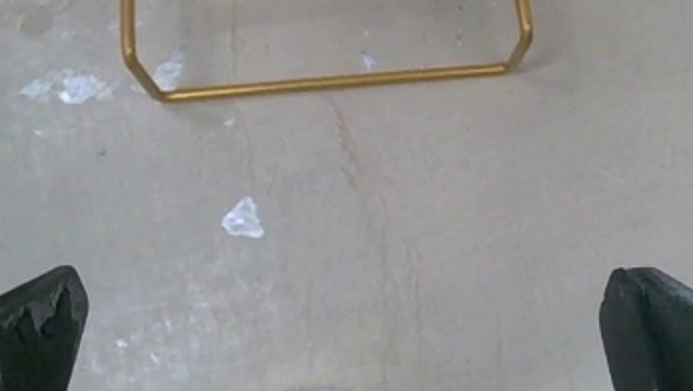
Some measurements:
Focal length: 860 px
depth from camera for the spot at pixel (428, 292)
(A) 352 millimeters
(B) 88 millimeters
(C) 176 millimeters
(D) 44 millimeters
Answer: A
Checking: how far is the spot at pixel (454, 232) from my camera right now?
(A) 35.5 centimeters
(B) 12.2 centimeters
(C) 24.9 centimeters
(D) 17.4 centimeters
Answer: A
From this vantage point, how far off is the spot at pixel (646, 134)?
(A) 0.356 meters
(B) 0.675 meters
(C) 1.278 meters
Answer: A
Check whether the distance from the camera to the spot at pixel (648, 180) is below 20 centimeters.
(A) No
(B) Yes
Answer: A
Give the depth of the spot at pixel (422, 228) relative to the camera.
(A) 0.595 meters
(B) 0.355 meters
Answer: B
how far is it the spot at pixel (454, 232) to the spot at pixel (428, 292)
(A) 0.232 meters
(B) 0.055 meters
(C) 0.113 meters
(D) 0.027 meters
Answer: D
